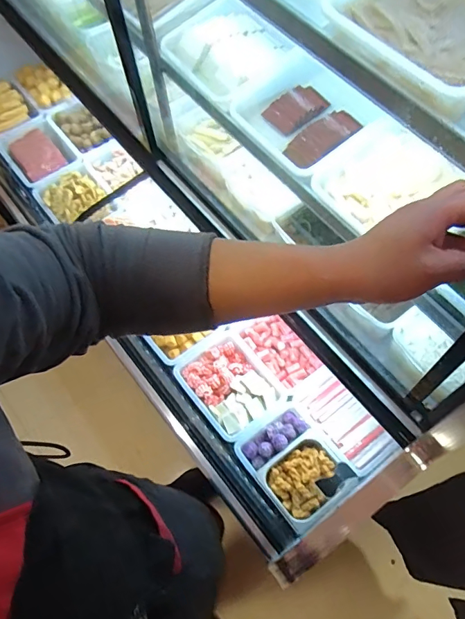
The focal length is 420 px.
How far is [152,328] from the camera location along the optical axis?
40.3cm

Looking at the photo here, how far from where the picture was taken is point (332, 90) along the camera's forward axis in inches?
32.64

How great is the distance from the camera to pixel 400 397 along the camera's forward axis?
73.0cm

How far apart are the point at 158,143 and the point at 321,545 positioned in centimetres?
100.3

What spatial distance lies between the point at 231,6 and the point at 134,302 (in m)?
0.758

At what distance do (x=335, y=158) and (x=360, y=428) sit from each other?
60.4 cm

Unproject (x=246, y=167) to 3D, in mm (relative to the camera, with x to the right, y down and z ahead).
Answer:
(40, -294, 980)

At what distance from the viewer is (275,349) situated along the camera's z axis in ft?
3.547

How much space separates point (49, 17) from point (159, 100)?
22.15 inches

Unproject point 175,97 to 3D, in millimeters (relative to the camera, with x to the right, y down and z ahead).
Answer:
(-123, -484, 1117)

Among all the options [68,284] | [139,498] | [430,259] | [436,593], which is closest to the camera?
[430,259]

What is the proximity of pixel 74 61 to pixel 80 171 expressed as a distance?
0.367m

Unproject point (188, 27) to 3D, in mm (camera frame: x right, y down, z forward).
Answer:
(-73, -516, 905)

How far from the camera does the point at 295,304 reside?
36.7 centimetres

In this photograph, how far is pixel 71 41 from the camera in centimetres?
144.5

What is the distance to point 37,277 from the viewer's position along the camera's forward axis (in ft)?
1.074

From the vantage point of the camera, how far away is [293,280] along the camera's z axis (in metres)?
0.345

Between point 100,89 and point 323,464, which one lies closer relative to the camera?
point 323,464

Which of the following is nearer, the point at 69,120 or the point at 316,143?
the point at 316,143

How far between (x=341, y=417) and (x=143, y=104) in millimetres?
906

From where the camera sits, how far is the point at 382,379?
2.484 ft

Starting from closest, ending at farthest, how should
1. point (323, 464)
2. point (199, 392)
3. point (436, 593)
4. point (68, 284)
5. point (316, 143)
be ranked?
point (68, 284), point (316, 143), point (323, 464), point (199, 392), point (436, 593)
